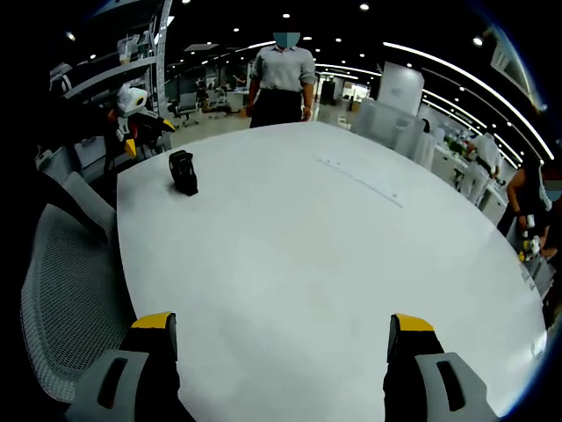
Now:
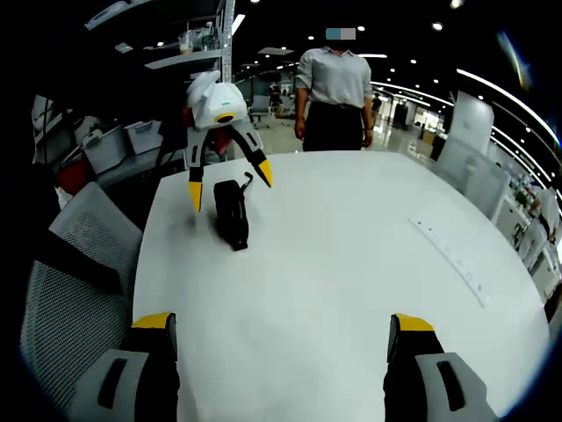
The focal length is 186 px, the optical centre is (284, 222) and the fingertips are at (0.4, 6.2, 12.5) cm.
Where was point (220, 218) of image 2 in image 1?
[176, 180]
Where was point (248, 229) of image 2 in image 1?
[196, 181]
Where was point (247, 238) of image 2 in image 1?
[197, 187]
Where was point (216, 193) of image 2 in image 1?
[173, 163]
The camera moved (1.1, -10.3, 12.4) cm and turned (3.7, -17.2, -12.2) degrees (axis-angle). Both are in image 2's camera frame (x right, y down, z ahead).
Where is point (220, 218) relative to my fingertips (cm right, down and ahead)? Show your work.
Same point in image 1: (176, 180)
Lens distortion: too large to triangulate
Estimated depth ≈ 30.3 cm
Right of the camera ≈ -10.8 cm
Down from the camera ≈ -0.7 cm
Offset = (right, down, depth) − fingertips = (-10.8, -0.7, 30.3) − (0.4, 6.2, 12.5) = (-11.2, -6.9, 17.8) cm
Between the fingers? no
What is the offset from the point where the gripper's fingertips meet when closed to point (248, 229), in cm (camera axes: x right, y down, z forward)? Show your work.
Same point in image 1: (196, 181)
Lens distortion: too large to triangulate
Estimated depth ≈ 29.7 cm
Right of the camera ≈ -5.9 cm
Down from the camera ≈ 1.0 cm
Offset = (right, down, depth) − fingertips = (-5.9, 1.0, 29.7) − (0.4, 6.2, 12.5) = (-6.3, -5.2, 17.2) cm
Between the fingers? no
